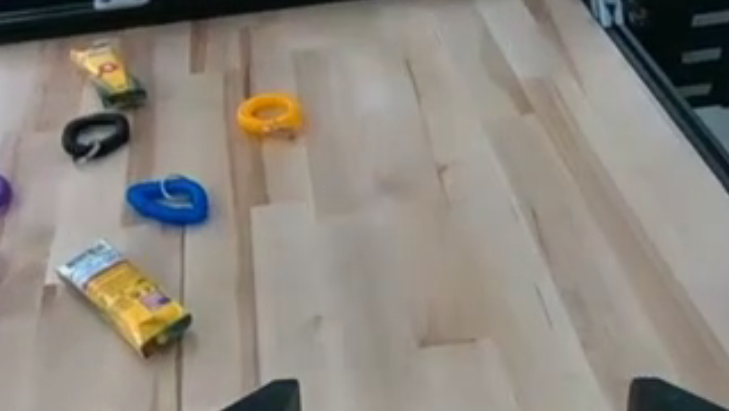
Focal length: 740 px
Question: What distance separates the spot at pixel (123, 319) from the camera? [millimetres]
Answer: about 412 millimetres

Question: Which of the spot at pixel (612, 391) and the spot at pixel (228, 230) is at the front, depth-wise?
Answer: the spot at pixel (612, 391)

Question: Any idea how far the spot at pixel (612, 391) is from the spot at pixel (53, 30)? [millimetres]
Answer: about 585 millimetres

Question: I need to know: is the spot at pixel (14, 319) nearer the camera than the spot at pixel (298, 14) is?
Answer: yes

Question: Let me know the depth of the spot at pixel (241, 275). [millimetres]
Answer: about 455 millimetres

